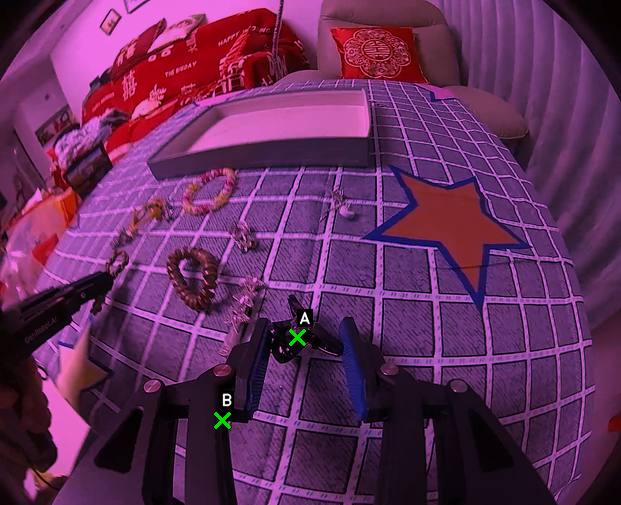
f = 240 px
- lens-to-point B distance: 54 millimeters
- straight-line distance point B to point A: 63 millimeters
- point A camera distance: 114 millimeters
